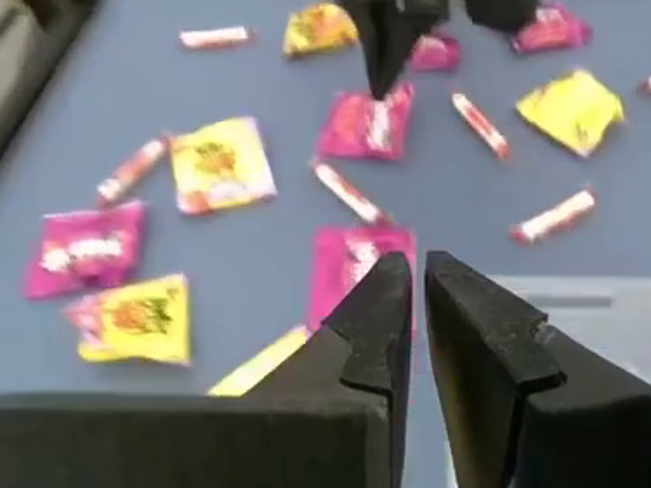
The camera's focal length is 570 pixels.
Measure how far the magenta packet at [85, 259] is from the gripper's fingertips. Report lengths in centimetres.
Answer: Approximately 36.7 centimetres
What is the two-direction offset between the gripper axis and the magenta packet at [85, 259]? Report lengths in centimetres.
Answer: Left by 21.4 centimetres, down by 13.1 centimetres
